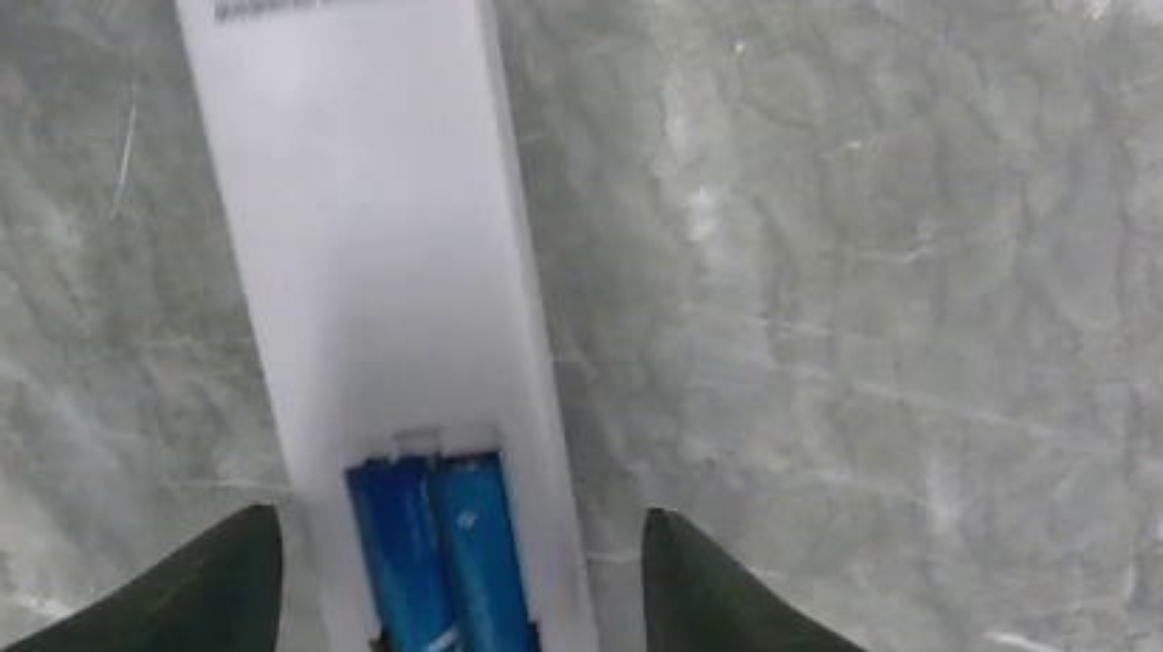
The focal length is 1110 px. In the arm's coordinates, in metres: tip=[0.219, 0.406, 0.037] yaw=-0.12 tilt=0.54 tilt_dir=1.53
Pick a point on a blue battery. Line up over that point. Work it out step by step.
Blue battery: at (464, 484)
Going straight down, the gripper lands at: (455, 537)
Error right in the image: about 0.002 m
Error up in the image: about 0.009 m
Image right, in the arm's axes = (cos(yaw), sin(yaw)) = (cos(-0.12), sin(-0.12)) = (0.993, -0.120)
Image up, in the arm's axes = (-sin(yaw), cos(yaw)) = (0.120, 0.993)
Move = error right * image right + error up * image up = 0.002 * (0.993, -0.120) + 0.009 * (0.120, 0.993) = (0.003, 0.009) m
New position = tip + move = (0.219, 0.406) + (0.003, 0.009) = (0.222, 0.415) m
Distance to move = sqrt(0.003^2 + 0.009^2) = 0.009 m
Lined up before the move (within 0.02 m)? 0.009 < 0.02, so yes
